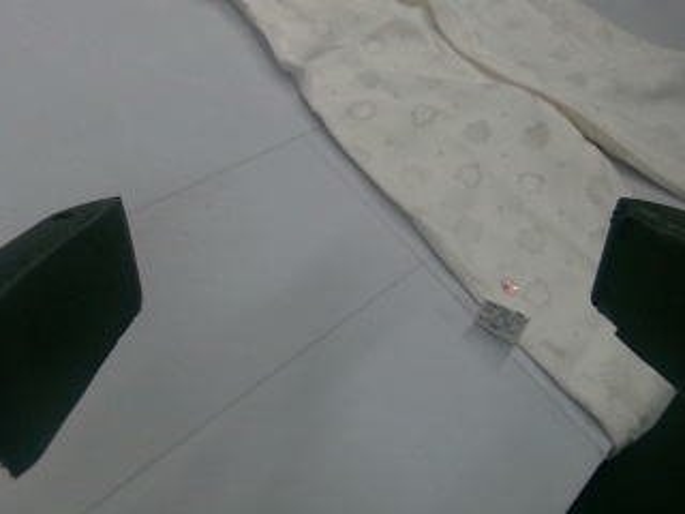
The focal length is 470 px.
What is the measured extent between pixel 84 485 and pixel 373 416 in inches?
3.91

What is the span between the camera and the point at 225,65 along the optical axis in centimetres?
25.9

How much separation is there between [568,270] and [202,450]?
184mm

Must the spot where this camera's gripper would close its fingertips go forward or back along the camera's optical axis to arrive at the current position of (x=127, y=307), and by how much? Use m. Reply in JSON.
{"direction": "back", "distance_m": 0.026}

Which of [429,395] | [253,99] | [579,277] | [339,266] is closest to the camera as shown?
[429,395]

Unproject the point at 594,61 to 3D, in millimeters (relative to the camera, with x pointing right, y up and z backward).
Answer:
(180, 140, -334)

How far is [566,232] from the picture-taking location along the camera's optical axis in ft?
0.793

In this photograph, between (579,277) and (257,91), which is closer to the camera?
(579,277)

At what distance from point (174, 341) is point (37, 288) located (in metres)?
0.119

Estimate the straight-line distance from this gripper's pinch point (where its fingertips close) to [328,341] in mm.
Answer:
89

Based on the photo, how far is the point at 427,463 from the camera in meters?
0.171

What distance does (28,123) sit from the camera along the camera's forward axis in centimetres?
21.2

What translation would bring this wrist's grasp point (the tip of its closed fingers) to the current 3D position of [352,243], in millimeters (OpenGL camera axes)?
(2, 2, -107)

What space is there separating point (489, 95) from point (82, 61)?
22.7 centimetres

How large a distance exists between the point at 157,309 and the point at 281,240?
0.196 feet

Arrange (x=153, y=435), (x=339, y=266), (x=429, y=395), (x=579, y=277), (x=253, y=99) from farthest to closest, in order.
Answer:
(x=253, y=99), (x=579, y=277), (x=339, y=266), (x=429, y=395), (x=153, y=435)

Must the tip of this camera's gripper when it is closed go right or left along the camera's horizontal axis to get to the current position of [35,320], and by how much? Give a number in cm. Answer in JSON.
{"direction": "left", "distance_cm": 4.4}

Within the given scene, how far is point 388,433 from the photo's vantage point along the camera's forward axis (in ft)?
0.569

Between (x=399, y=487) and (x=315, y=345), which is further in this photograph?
(x=315, y=345)

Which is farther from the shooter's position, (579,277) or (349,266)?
(579,277)

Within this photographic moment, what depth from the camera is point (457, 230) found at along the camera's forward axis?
227mm

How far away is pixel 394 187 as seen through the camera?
231mm

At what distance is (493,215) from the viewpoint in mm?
238

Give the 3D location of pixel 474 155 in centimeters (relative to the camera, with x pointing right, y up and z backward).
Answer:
(7.2, 5.5, -25.4)

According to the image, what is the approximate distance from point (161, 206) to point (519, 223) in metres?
0.174

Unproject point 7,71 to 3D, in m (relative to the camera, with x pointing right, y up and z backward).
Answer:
(-0.165, 0.091, -0.224)

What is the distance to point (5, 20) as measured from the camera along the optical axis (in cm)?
24.1
